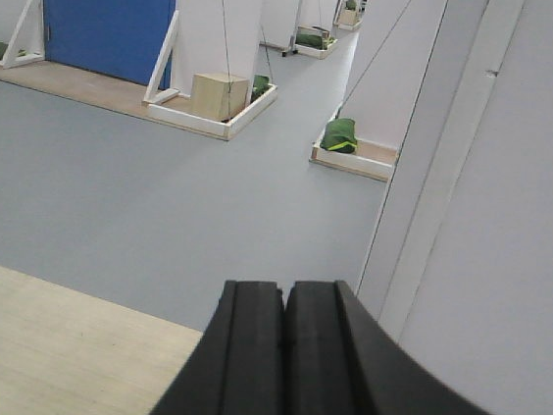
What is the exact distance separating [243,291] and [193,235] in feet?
6.12

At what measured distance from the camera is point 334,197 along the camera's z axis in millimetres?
2438

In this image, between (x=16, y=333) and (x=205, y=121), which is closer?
(x=16, y=333)

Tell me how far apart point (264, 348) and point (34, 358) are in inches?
55.77

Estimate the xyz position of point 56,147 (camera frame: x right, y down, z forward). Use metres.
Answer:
(-1.084, -0.296, 2.414)

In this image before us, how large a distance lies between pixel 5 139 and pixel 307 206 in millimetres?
1510

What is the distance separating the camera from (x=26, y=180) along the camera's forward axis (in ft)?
6.90

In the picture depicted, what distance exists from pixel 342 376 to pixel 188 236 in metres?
1.88

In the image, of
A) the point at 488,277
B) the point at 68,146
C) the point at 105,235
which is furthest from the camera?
the point at 68,146

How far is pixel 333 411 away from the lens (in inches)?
3.03

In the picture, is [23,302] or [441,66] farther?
[23,302]

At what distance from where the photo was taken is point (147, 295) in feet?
5.22

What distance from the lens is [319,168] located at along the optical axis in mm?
2732

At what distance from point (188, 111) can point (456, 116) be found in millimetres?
2791

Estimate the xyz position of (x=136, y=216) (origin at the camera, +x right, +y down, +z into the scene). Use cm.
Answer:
(-56.7, 3.5, 198.9)

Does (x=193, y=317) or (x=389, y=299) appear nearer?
(x=389, y=299)

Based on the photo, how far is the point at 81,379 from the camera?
1.27 meters

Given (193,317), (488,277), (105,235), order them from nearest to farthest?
1. (488,277)
2. (193,317)
3. (105,235)

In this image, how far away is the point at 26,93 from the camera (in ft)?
9.78

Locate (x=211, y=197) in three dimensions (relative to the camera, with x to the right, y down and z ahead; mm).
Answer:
(-299, -45, 2229)

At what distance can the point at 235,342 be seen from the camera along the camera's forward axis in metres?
0.09

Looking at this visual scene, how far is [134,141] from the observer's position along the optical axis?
2.62 m

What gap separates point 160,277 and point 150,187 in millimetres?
649
